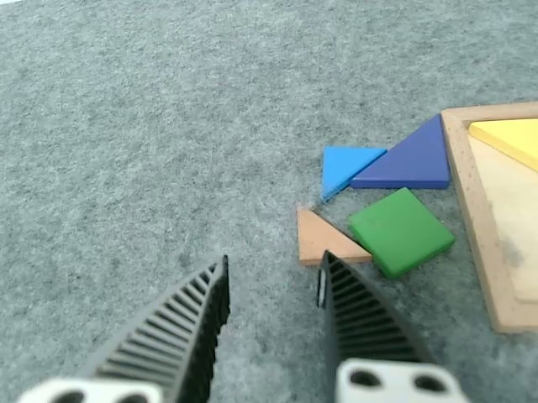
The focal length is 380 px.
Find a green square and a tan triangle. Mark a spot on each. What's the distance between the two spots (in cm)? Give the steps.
Green square: at (397, 228), depth ≈ 17.1 cm
Tan triangle: at (318, 235), depth ≈ 17.9 cm
Gap in the image plane ≈ 3.4 cm
Depth gap = 17.9 - 17.1 = 0.8 cm
Straight-line distance = √(gap in the image plane² + depth gap²) = √(3.4² + 0.8²) = 3.5 cm
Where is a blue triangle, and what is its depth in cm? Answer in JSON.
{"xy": [415, 164], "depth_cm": 19.3}
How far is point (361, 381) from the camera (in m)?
0.080
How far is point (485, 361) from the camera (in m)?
0.150
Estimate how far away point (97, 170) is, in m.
0.207
